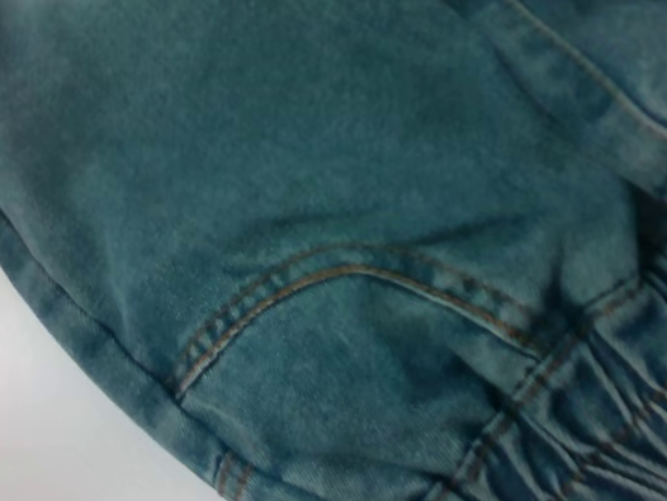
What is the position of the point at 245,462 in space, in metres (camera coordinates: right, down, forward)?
(-0.025, 0.061, 0.220)

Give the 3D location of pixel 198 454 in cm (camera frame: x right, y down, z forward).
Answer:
(-4.0, 6.0, 22.5)

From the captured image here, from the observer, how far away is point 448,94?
22.8cm

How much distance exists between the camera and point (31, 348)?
264 millimetres

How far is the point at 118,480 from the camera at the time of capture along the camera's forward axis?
240 millimetres

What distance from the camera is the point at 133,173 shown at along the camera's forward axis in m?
0.255

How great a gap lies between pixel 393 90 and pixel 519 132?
0.040 metres

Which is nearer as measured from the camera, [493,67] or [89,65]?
[493,67]

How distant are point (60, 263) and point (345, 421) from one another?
0.382 ft

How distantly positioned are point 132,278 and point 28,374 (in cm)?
5.6

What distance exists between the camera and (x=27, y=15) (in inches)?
11.27

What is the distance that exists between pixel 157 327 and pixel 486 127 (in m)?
0.115

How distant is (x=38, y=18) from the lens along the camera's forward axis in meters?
0.285

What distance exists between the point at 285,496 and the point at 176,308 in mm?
65

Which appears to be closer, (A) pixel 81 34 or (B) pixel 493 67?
(B) pixel 493 67

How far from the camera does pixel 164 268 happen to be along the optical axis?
9.39 inches

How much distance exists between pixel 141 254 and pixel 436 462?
0.367 feet

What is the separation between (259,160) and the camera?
24.1 cm

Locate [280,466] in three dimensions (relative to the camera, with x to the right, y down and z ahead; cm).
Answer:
(-1.5, 6.0, 21.4)

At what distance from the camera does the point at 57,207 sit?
0.263 meters
